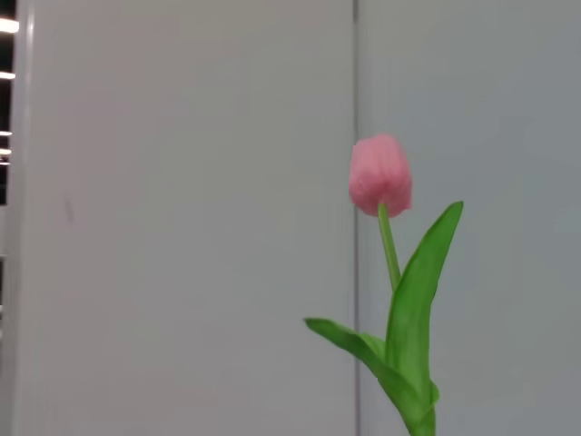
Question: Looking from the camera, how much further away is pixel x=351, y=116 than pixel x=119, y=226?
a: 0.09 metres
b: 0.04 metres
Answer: a: 0.09 metres

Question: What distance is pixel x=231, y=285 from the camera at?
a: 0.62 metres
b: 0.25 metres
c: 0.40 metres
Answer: a: 0.62 metres

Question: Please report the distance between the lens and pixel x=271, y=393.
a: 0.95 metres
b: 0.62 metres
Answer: b: 0.62 metres

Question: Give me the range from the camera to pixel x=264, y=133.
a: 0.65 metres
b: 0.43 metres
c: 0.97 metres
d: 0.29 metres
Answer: a: 0.65 metres

